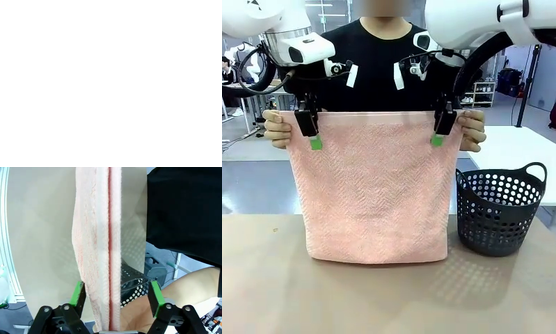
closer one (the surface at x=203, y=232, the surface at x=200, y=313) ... the surface at x=203, y=232
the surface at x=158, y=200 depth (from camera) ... 0.48 m
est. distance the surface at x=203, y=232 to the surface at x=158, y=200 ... 0.23 m
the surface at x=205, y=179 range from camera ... 0.27 m
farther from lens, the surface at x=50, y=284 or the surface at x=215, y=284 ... the surface at x=50, y=284
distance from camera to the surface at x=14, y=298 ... 0.59 m
